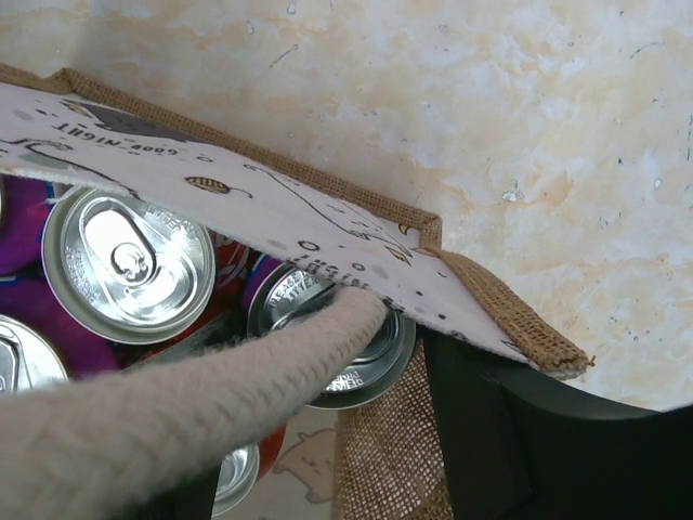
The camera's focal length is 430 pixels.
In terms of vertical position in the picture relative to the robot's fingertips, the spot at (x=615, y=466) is further down.
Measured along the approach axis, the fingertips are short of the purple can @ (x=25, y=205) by 1.7 centimeters.
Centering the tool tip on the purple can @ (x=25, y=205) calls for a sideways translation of 9.5 centimeters to the left.
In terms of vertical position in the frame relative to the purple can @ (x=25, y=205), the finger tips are further down.
